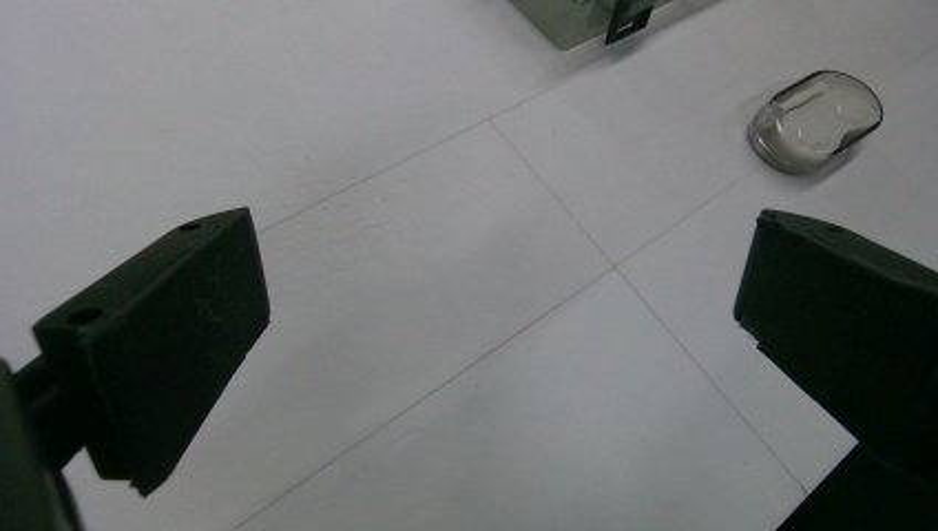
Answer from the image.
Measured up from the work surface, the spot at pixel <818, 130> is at 1.8 cm.
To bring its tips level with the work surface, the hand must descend 8.4 cm.
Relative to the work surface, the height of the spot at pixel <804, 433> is 0.0 cm.
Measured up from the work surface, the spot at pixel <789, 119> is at 1.8 cm.
